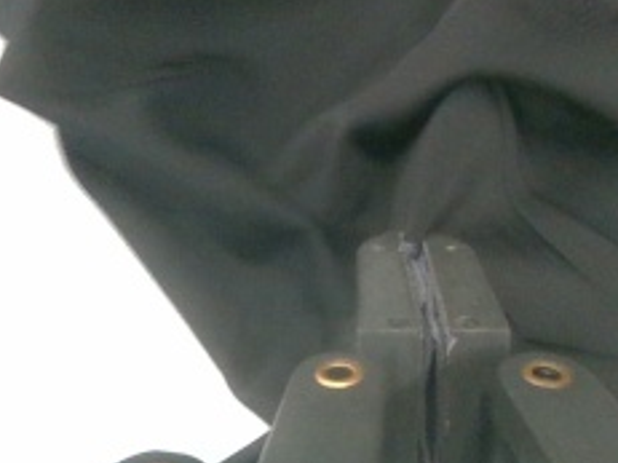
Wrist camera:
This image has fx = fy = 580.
**Tell me how far into the scene the point at <25, 327> sits, measured from the camera. [centimeters]**
The depth is 12.7 cm.

**the depth at the point at <143, 62>? [centimeters]**
I'd say 15.2 cm.

**What distance separates the point at <143, 62> from the point at <266, 153>? [centimeters]**
My estimate is 4.0 cm.

**For this image, determine the depth of the point at <266, 153>. [centimeters]**
Approximately 14.4 cm.

**Can you tell me which is farther away, the point at <434, 17> or the point at <282, 159>?**
The point at <434, 17> is the farther one.

**I'm wondering how far the point at <282, 159> is from the point at <592, 330>. [centimeters]**
They're about 8.2 cm apart.

**Checking: how far is the point at <592, 330> from my camera right now? [centimeters]**
12.5 cm.

